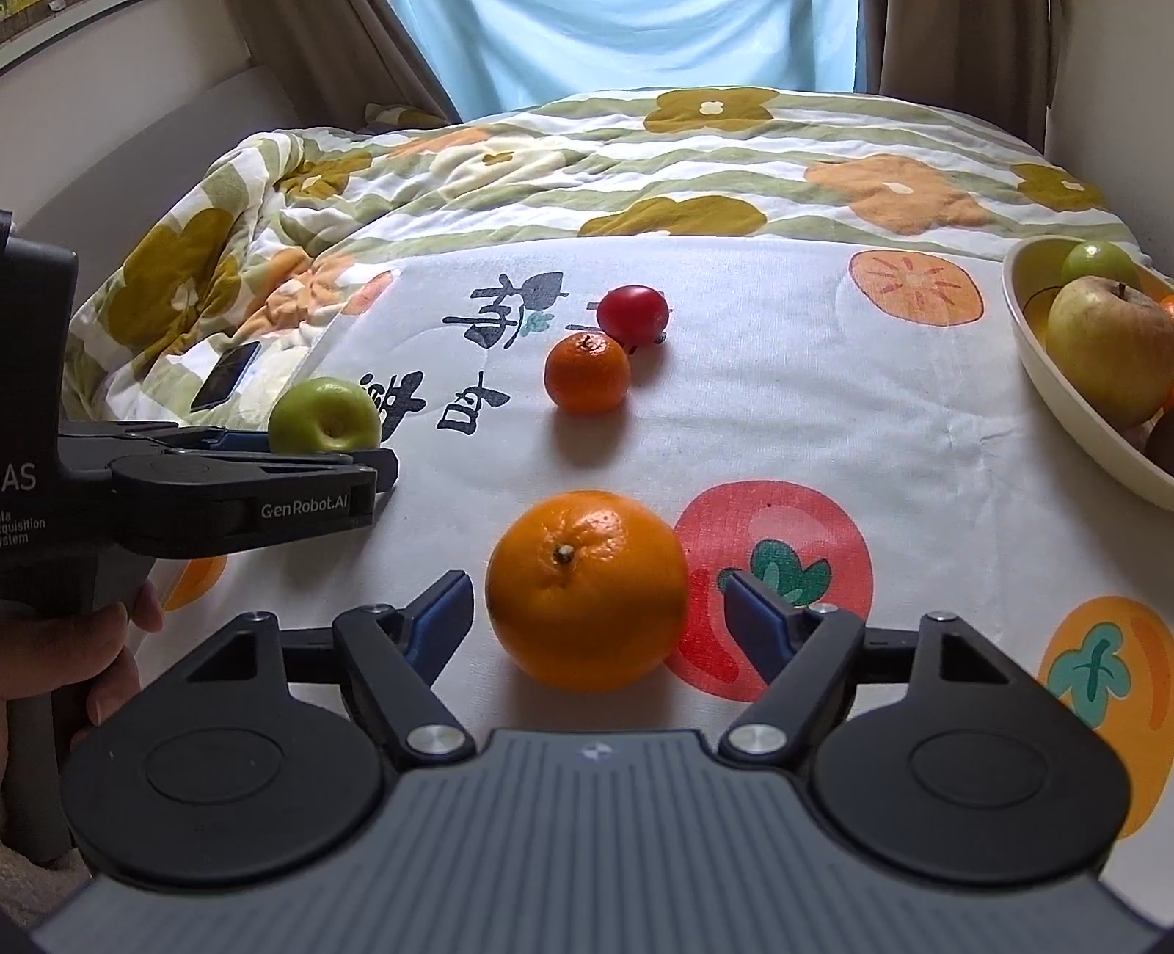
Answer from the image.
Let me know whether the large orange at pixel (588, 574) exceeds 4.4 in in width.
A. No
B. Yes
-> A. No
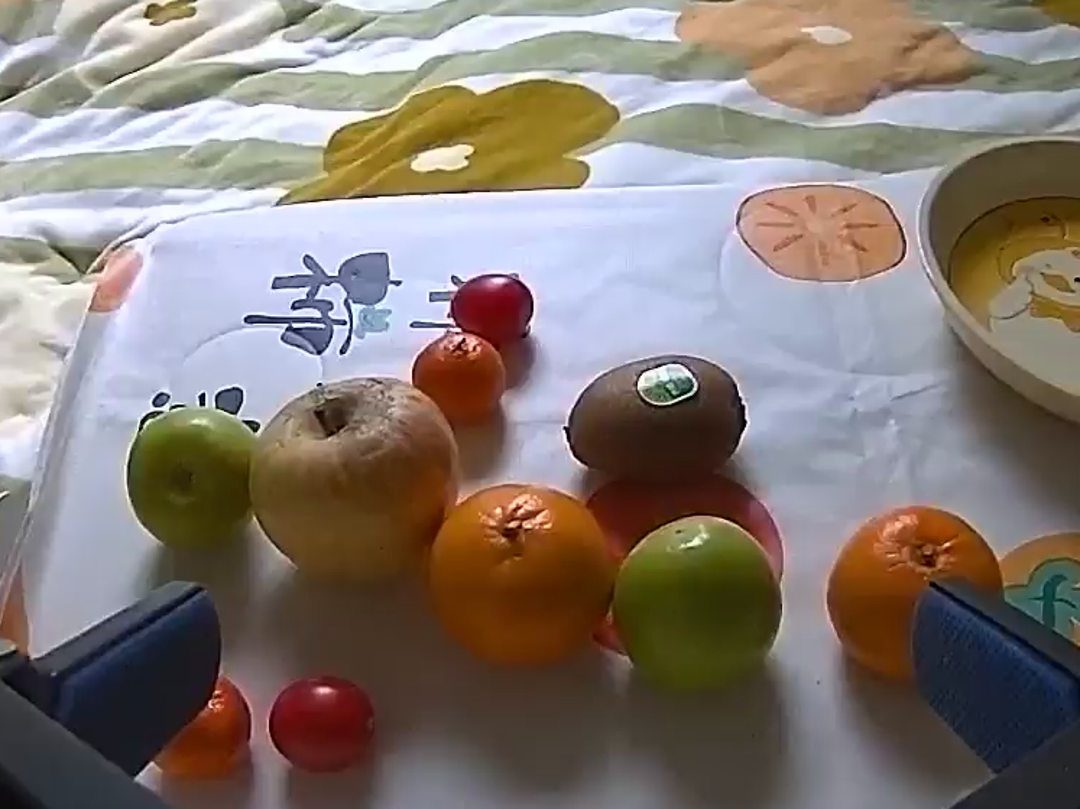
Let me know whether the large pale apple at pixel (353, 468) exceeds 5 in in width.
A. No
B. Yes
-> A. No
